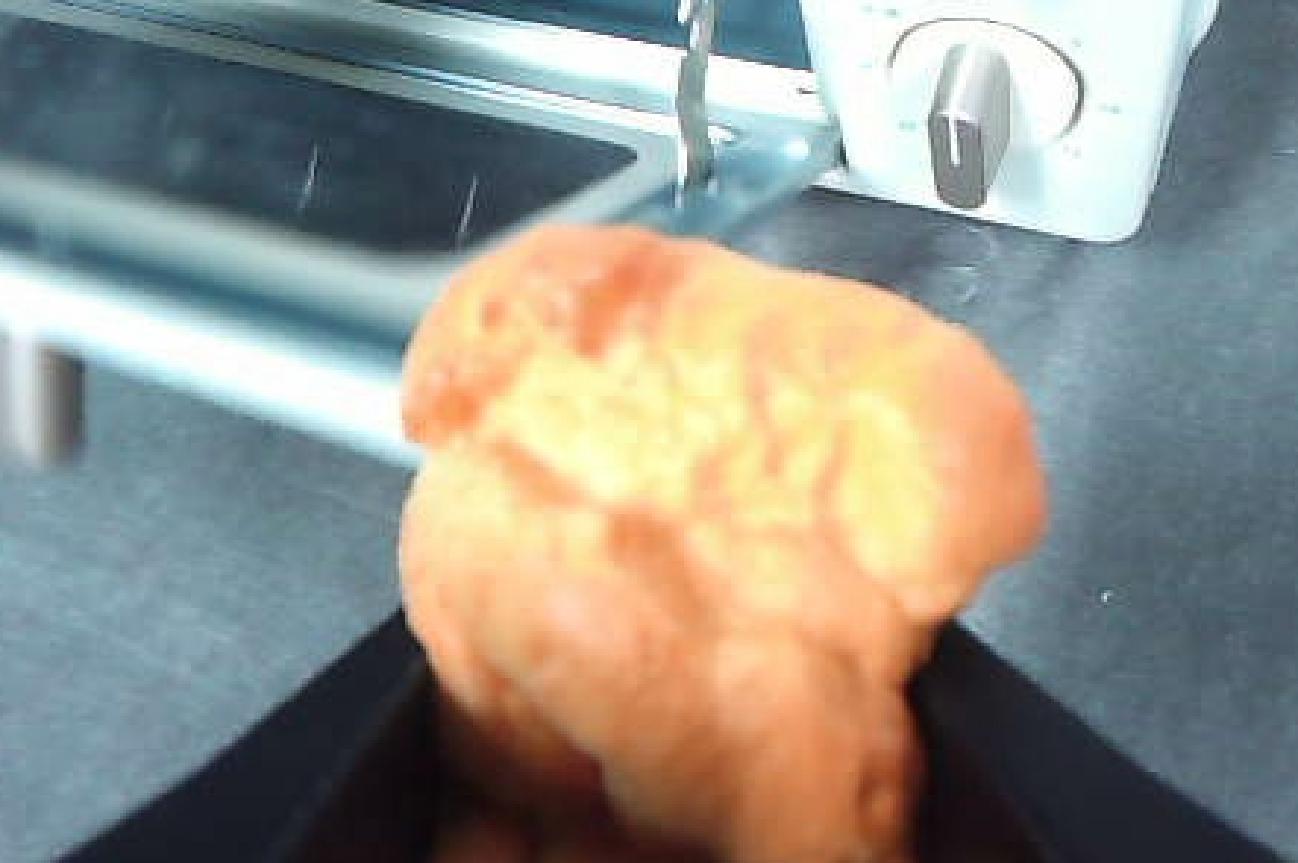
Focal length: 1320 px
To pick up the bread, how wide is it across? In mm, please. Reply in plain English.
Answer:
The estimated width of the bread is 37 millimeters.
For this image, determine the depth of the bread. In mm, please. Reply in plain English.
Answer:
The range from the camera to the bread is 87 millimeters.
